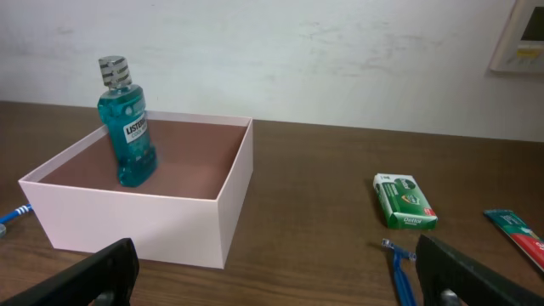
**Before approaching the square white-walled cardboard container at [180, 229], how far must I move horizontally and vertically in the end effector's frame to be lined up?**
8.5 cm to the left and 10.3 cm down

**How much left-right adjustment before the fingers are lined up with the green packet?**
16.8 cm to the right

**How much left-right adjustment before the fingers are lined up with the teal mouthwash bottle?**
18.5 cm to the left

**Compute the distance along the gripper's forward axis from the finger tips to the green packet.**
20.9 cm

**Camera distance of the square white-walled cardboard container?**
25.9 cm

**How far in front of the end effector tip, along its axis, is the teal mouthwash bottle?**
26.2 cm

